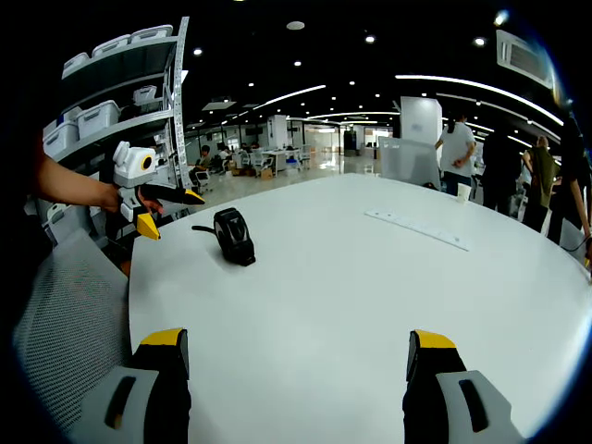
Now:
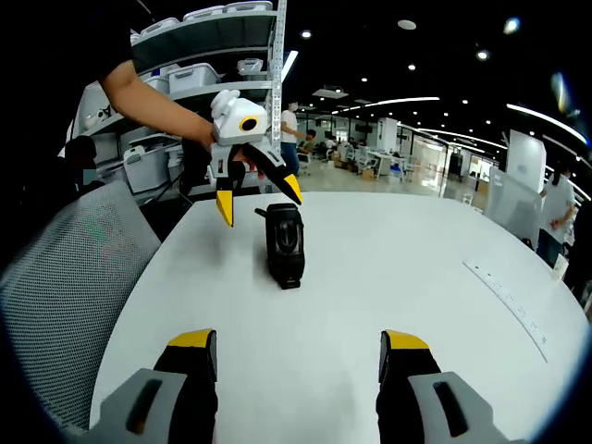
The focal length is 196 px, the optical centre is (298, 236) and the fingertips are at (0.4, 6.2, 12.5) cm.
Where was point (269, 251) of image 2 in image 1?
[224, 246]
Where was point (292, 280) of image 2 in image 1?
[250, 257]
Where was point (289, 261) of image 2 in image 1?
[243, 245]
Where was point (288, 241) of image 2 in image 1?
[240, 231]
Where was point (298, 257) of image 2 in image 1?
[248, 241]
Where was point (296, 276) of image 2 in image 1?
[251, 254]
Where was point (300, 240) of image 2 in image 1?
[246, 230]
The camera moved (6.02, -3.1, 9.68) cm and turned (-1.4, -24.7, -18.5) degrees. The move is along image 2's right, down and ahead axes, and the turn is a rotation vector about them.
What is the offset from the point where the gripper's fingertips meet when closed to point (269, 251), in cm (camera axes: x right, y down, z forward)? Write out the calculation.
In image 1: (224, 246)
Lens distortion: small
Corrected for the turn = (224, 246) rotated by (1.4, 24.7, 18.5) degrees = (312, 231)
Disparity in x = 312 - 269 = 43 px
Pixels from centre = 312 - 298 = 14 px
Depth = (focal length * move right - pixels from centre * move ahead) / disparity = (196 * 6.02 - 14 * 9.68) / 43 = (1179.92 - 135.52) / 43 = 1044.4 / 43 = 24.3 cm
Right of the camera = (x - centre x) * depth / focal length = (269 - 298) * 24.3 / 196 = -3.6 cm
Down from the camera = (y - centre y) * depth / focal length = (251 - 236) * 24.3 / 196 = 1.9 cm
Offset = (right, down, depth) - fingertips = (-3.6, 1.9, 24.3) - (0.4, 6.2, 12.5) = (-4.0, -4.3, 11.8) cm
Between the fingers? no
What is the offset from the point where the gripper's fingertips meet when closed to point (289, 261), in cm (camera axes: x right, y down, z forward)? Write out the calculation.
In image 1: (243, 245)
Lens distortion: small
Corrected for the turn = (243, 245) rotated by (1.4, 24.7, 18.5) degrees = (328, 236)
Disparity in x = 328 - 289 = 39 px
Pixels from centre = 328 - 298 = 30 px
Depth = (focal length * move right - pixels from centre * move ahead) / disparity = (196 * 6.02 - 30 * 9.68) / 39 = (1179.92 - 290.4) / 39 = 889.52 / 39 = 22.8 cm
Right of the camera = (x - centre x) * depth / focal length = (289 - 298) * 22.8 / 196 = -1.0 cm
Down from the camera = (y - centre y) * depth / focal length = (261 - 236) * 22.8 / 196 = 2.9 cm
Offset = (right, down, depth) - fingertips = (-1.0, 2.9, 22.8) - (0.4, 6.2, 12.5) = (-1.4, -3.3, 10.3) cm
Between the fingers? no
